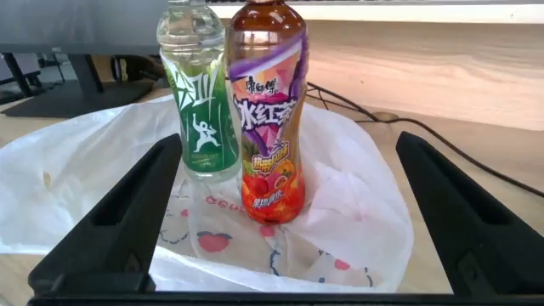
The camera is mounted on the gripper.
Distance (the spot at pixel x=180, y=76, the spot at pixel x=74, y=238) (centimetres) = 23.4
closest between the spot at pixel x=180, y=76 and the spot at pixel x=107, y=210 = spot at pixel x=107, y=210
the spot at pixel x=474, y=246 z-depth (centimetres) = 7.5
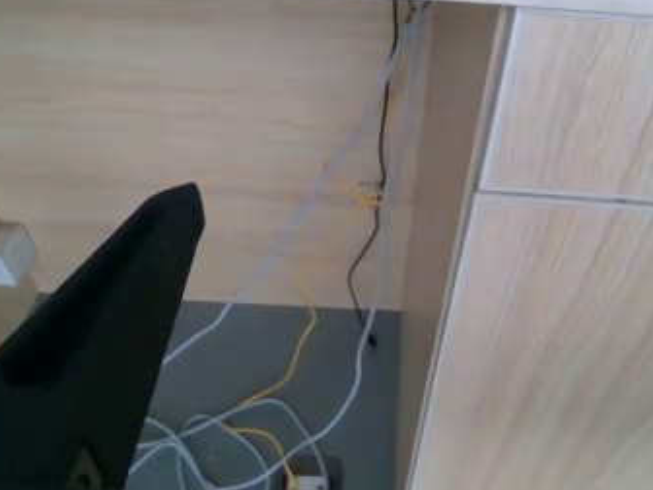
Distance (the spot at pixel x=451, y=207, the spot at pixel x=401, y=158) (centimetres) = 55.7
closest between the spot at pixel x=278, y=102 and the spot at pixel x=451, y=207 = spot at pixel x=451, y=207
the spot at pixel x=34, y=255 z-depth (centimetres) = 135.1
